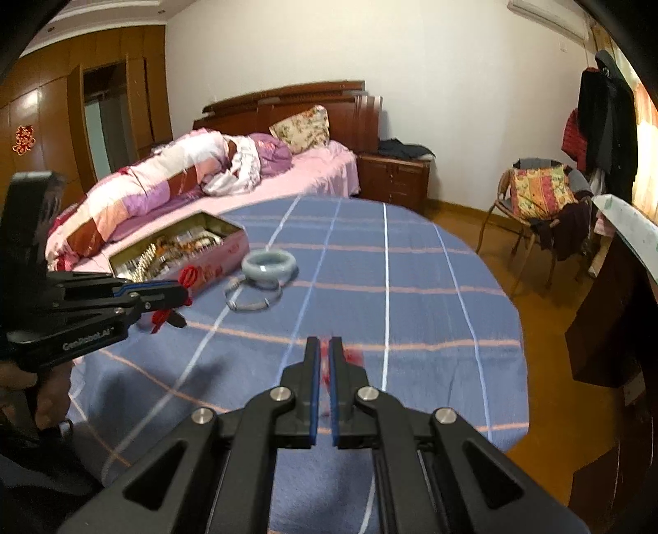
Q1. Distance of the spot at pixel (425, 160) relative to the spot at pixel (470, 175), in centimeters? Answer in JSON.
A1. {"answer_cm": 51.1}

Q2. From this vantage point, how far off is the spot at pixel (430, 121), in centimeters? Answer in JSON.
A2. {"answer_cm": 156.4}

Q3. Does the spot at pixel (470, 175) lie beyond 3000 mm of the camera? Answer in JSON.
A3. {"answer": false}

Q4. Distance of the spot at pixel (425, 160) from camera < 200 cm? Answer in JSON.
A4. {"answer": true}

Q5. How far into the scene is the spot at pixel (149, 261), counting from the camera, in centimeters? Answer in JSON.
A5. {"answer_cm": 33.0}

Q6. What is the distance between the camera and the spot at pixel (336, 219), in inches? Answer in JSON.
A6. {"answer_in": 17.5}

